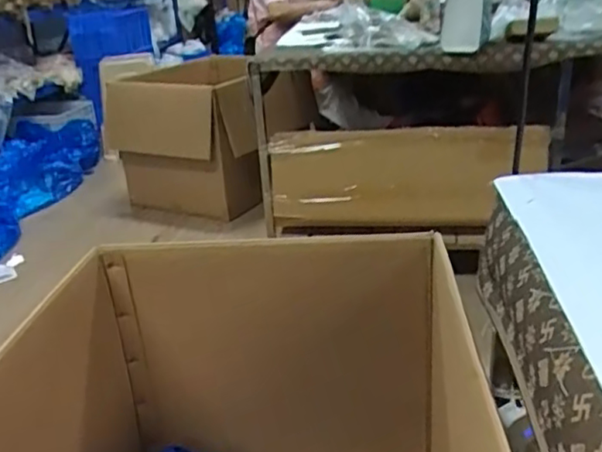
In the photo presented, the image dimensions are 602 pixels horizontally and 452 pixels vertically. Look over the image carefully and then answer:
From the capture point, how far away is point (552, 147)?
1763mm

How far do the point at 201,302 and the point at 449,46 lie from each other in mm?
938

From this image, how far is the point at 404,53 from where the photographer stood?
1.655 m

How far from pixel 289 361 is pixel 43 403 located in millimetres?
473

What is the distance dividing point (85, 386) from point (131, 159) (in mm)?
1561

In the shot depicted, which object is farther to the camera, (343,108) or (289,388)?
(343,108)

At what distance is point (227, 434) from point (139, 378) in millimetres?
220

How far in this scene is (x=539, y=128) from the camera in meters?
1.729

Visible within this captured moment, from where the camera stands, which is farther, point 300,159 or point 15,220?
point 15,220

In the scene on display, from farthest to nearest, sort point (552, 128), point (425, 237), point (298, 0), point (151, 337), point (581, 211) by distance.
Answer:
1. point (298, 0)
2. point (552, 128)
3. point (151, 337)
4. point (425, 237)
5. point (581, 211)

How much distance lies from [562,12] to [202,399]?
139.9cm

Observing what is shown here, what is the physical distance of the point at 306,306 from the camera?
115.8 cm

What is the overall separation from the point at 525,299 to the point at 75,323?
32.54 inches

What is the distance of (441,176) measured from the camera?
181.8 cm

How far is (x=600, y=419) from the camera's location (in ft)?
1.292

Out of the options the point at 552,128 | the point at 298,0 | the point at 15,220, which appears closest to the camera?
the point at 552,128

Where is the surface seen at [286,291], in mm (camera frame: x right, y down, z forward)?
(-27, 121, 1143)

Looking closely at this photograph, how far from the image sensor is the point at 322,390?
48.98 inches

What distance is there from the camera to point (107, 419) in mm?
1210

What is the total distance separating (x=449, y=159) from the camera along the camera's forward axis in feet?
5.801

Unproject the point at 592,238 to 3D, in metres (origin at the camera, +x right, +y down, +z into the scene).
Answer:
(0.282, 0.012, 0.597)

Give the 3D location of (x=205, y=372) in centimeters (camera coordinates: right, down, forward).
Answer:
(-19.2, 29.4, 123.7)

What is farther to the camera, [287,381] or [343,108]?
[343,108]
